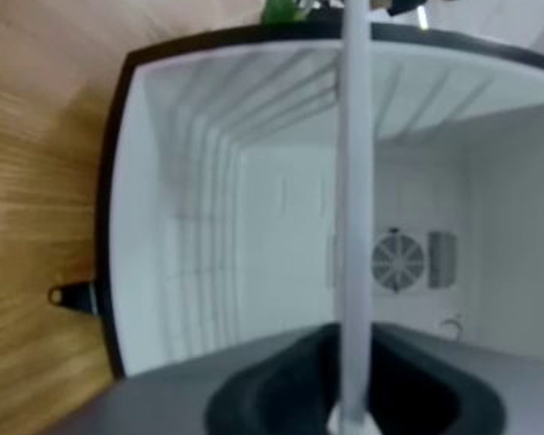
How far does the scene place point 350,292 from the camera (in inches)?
3.17

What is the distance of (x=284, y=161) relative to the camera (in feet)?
1.151

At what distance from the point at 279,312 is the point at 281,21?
1.439 feet

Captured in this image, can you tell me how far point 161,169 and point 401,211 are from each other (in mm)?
302

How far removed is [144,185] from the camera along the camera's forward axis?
21.1cm

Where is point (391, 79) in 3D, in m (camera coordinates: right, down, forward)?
(0.092, -0.115, 0.159)

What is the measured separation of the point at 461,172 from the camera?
27.8 cm

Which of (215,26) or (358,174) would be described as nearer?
(358,174)

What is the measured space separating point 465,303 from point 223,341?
0.366 m

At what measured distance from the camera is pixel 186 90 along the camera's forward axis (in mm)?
211

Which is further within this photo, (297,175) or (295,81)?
(297,175)

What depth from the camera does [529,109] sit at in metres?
0.129

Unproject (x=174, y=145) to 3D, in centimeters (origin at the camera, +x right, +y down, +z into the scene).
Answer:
(-10.1, -7.0, 24.0)

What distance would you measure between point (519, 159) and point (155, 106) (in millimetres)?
388

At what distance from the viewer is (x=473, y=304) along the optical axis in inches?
10.39

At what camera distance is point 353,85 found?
0.082 meters

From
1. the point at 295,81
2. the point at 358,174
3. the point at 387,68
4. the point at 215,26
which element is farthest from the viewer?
the point at 215,26

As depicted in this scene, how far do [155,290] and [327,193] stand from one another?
0.797 ft

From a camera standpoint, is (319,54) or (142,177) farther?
(142,177)

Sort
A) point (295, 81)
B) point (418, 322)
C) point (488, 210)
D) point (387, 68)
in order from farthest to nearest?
point (418, 322) → point (488, 210) → point (295, 81) → point (387, 68)

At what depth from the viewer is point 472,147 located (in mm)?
244

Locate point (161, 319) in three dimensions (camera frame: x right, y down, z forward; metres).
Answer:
(-0.110, 0.097, 0.226)

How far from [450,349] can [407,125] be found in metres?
0.250
